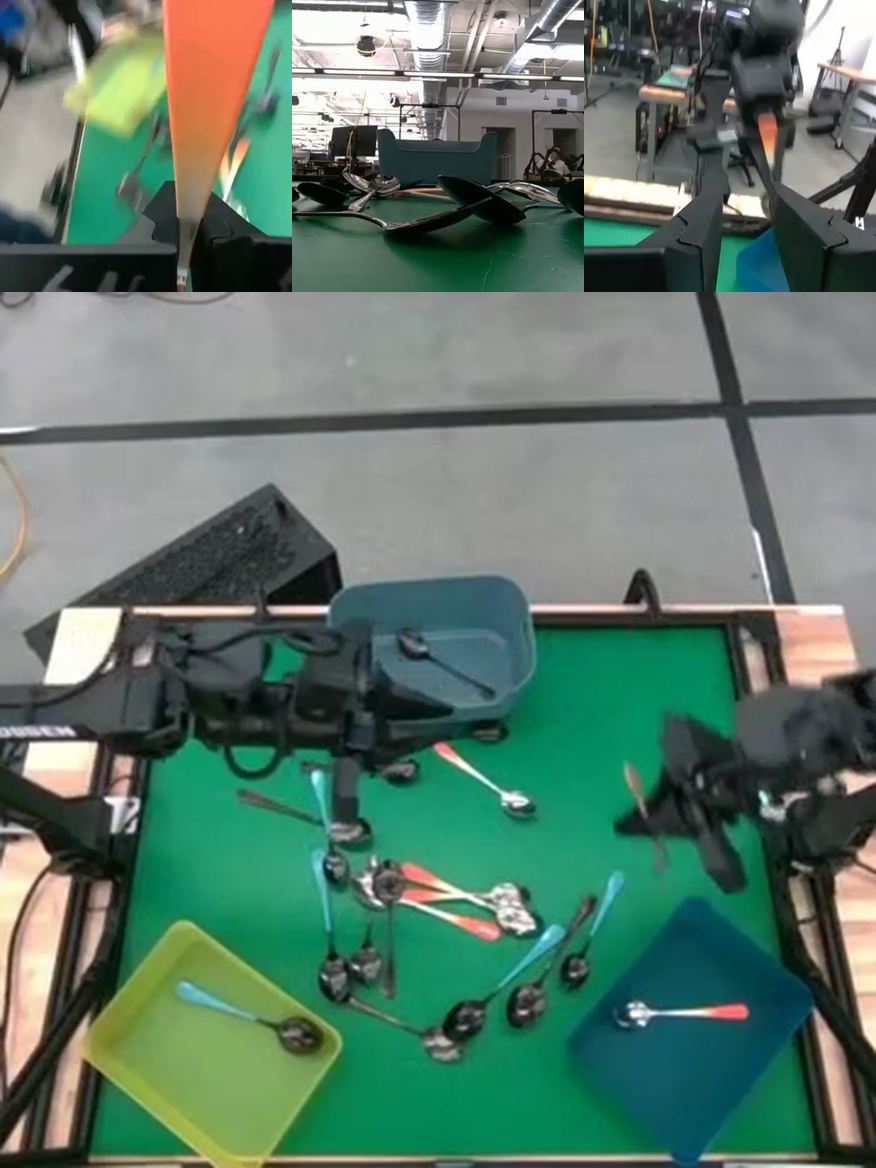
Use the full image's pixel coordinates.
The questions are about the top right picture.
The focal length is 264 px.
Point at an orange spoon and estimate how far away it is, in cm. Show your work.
Position in the image: (768, 139)
Opposite edges: (766, 113), (771, 166)
Apparent size = √((771 - 766)² + (166 - 113)²) = 53 px
True size ≈ 6.2 cm
Depth = focal length × true size / apparent size = 264 × 6.2 / 53 = 30.9 cm
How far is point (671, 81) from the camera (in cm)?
203.9
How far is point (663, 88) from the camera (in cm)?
188.0
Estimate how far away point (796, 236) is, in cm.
7.7
